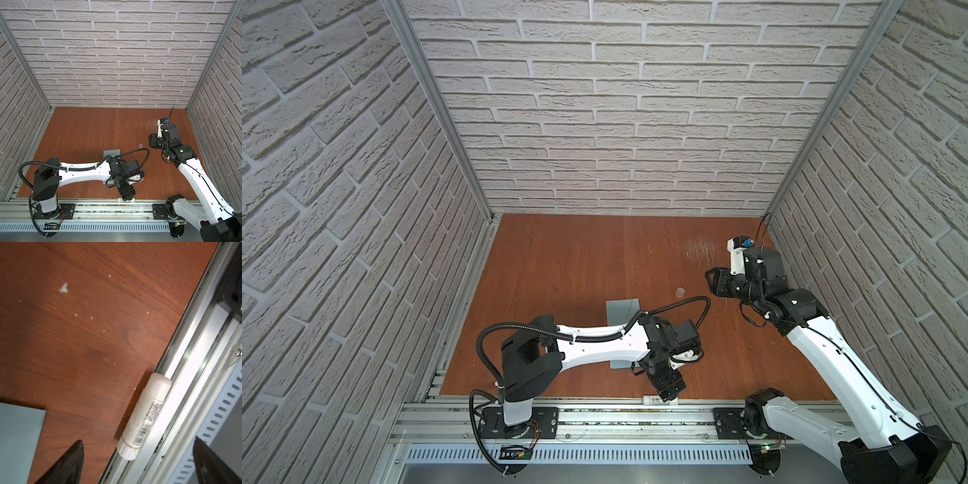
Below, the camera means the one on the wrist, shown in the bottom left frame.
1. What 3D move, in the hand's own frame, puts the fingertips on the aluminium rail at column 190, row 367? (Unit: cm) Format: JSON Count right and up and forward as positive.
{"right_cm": 6.5, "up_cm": 1.2, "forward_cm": 8.9}
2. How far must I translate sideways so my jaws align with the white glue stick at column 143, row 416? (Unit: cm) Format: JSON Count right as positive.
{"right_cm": 0.6}
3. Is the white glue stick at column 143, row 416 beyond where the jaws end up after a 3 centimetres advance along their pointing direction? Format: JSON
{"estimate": true}
